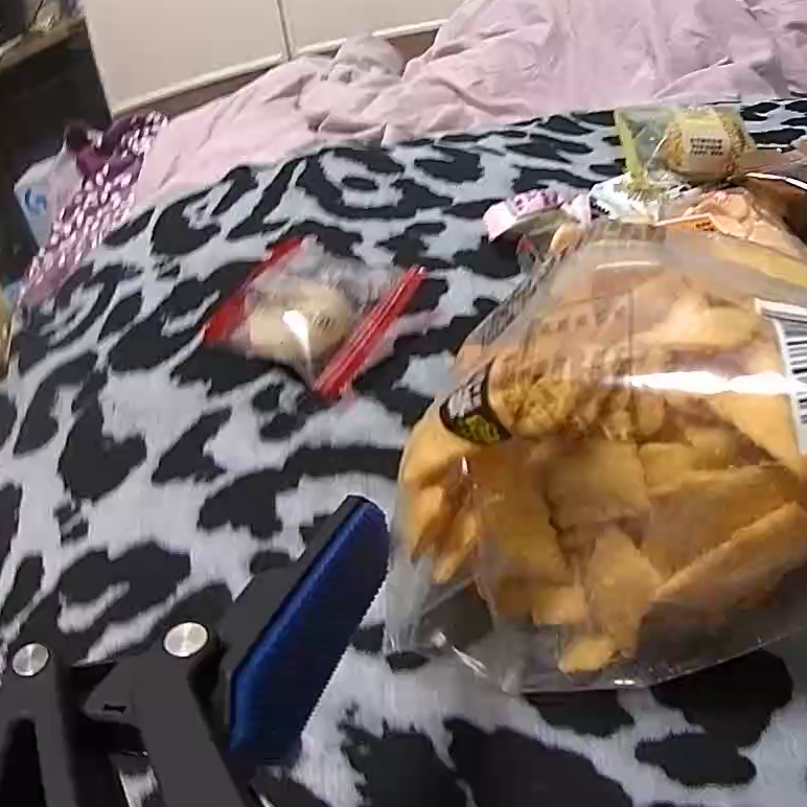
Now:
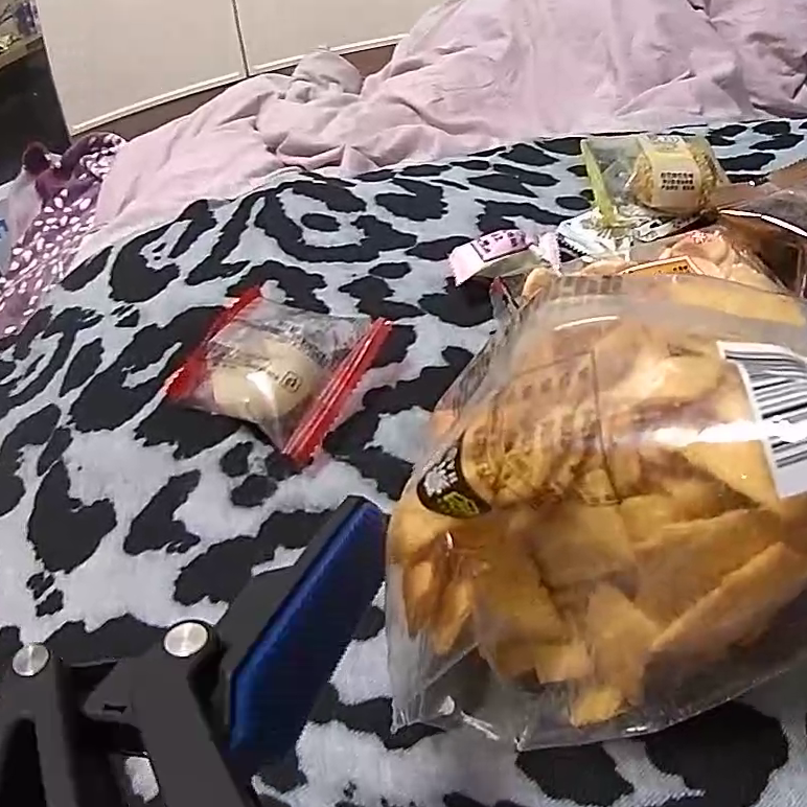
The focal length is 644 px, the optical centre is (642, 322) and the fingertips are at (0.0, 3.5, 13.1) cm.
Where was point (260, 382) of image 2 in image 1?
[295, 323]
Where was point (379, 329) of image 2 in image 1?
[413, 277]
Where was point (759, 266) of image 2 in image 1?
[781, 226]
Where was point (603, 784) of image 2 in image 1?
[603, 715]
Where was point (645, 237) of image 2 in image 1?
[674, 200]
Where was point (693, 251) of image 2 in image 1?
[716, 210]
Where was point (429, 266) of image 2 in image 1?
[464, 224]
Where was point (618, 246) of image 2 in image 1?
[646, 206]
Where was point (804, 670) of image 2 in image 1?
out of view
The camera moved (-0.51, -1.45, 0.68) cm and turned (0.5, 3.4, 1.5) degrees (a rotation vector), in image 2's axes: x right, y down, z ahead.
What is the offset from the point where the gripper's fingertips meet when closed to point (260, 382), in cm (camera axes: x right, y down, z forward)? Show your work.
Same point in image 1: (295, 323)
Lens distortion: too large to triangulate
Depth by eye ~ 17.9 cm
Right of the camera ~ -12.2 cm
Down from the camera ~ 1.9 cm
Offset = (right, down, depth) - fingertips = (-12.2, 1.9, 17.9) - (0.0, 3.5, 13.1) = (-12.2, -1.6, 4.8) cm
Would the fingertips close on that exact spot? no
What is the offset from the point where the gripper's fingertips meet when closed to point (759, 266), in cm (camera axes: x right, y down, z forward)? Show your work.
Same point in image 1: (781, 226)
Lens distortion: small
Without the rotation = (781, 226) rotated by (-0.5, -3.4, -1.5) degrees = (739, 230)
Parallax in y = 230 - 266 = -36 px
Pixels from centre = 230 - 322 = -92 px
Depth = (focal length * move down - pixels from centre * move ahead) / parallax = (644 * (-1.45) - (-92) * 0.68) / (-36) = (-933.8 - (-62.56)) / (-36) = -871.24 / (-36) = 24.2 cm
Right of the camera = (x - centre x) * depth / focal length = (759 - 642) * 24.2 / 644 = 4.4 cm
Down from the camera = (y - centre y) * depth / focal length = (266 - 322) * 24.2 / 644 = -2.1 cm
Offset = (right, down, depth) - fingertips = (4.4, -2.1, 24.2) - (0.0, 3.5, 13.1) = (4.4, -5.6, 11.1) cm
Would the fingertips close on that exact spot? no
